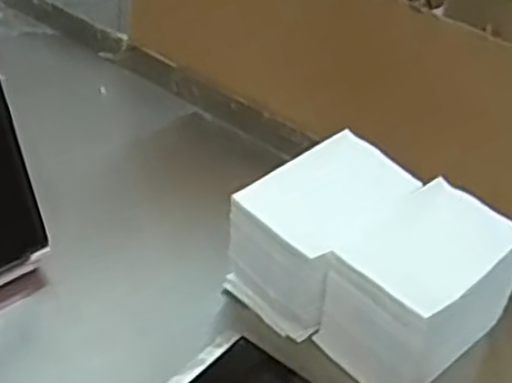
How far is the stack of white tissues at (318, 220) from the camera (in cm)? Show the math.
Opposite edges: (363, 139), (246, 306)
True size ≈ 12.8 cm
Size in the image = √((363 − 246)² + (306 − 139)²) = 204 px
Focal length ≈ 770 px
Distance = focal length × true size / size in the image = 770 × 12.8 / 204 = 48.3 cm
